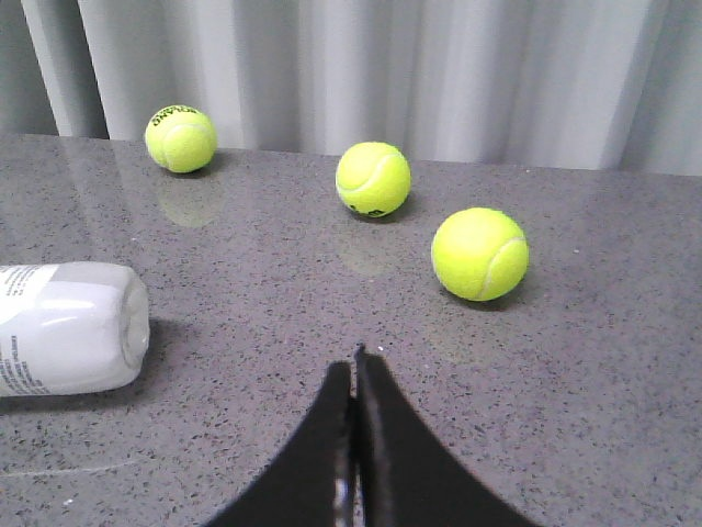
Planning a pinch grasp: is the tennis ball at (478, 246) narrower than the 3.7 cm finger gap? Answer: nope
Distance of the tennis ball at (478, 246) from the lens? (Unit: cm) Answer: about 36.0 cm
